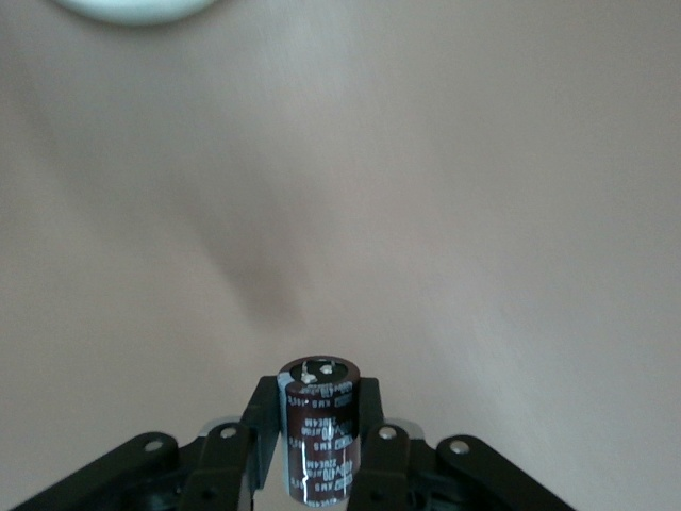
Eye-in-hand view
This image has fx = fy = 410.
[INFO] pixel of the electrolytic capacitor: [319, 435]
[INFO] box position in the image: not in frame
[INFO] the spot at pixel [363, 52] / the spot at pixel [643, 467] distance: 30.8 centimetres
